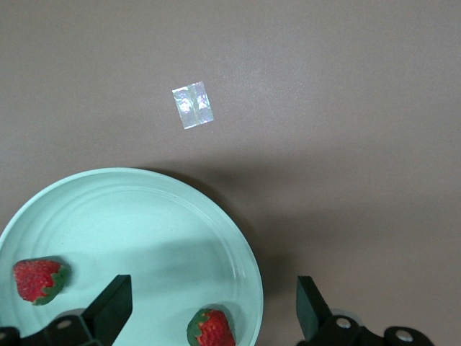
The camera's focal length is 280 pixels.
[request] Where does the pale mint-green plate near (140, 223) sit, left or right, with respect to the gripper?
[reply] Left
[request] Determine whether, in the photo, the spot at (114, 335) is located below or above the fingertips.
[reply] Below
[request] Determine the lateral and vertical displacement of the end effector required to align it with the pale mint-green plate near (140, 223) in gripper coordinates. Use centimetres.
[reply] Left by 6.2 cm, then up by 2.0 cm
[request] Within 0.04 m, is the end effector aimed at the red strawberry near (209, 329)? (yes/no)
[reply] No
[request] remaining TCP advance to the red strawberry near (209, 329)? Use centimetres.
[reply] About 3.6 cm
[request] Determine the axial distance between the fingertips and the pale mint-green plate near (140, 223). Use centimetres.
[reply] About 5.5 cm
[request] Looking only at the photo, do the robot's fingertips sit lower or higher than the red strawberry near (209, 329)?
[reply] Higher
